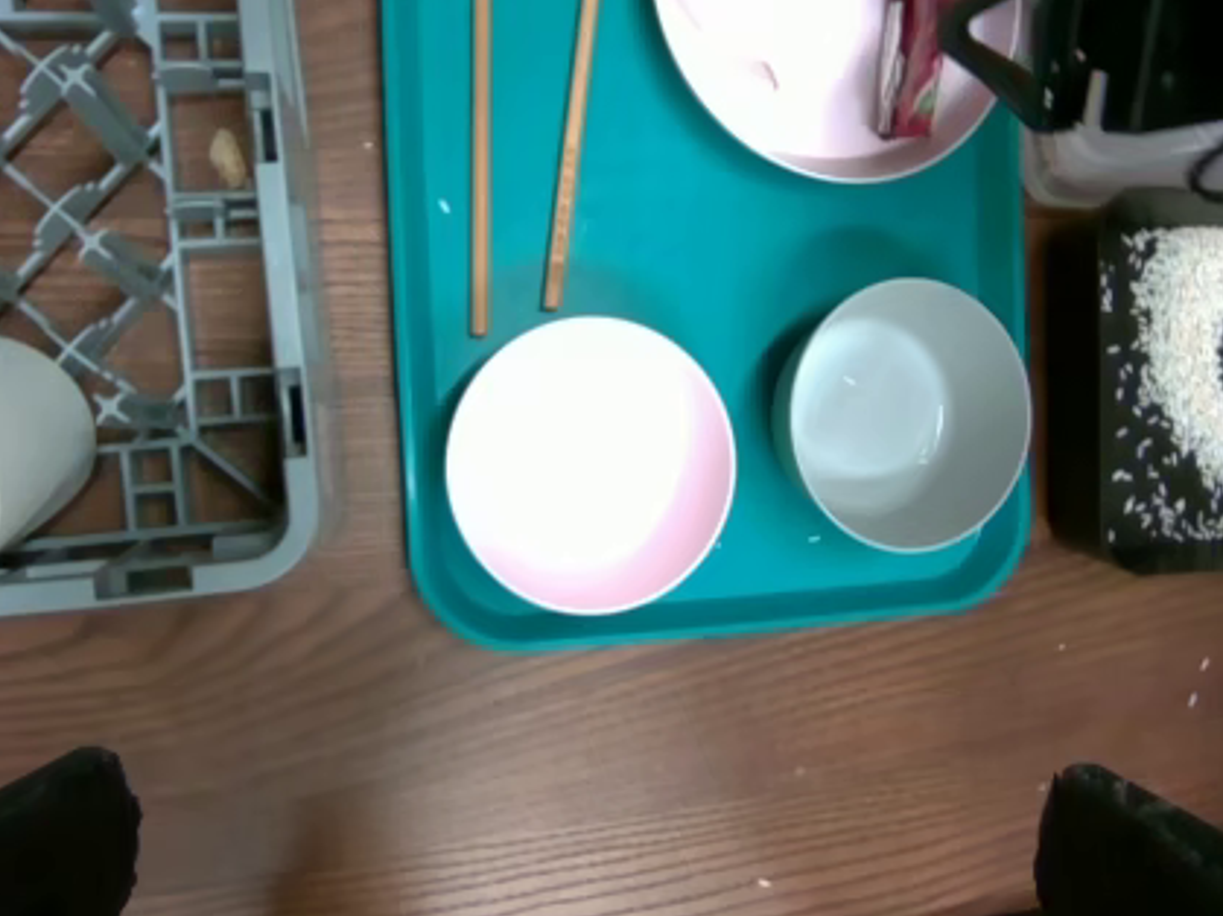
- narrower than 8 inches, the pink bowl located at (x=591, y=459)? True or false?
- True
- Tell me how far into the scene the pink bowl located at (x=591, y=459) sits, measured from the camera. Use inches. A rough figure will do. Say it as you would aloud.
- Sixteen inches
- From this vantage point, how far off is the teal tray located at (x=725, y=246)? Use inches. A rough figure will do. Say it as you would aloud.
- Seventeen inches
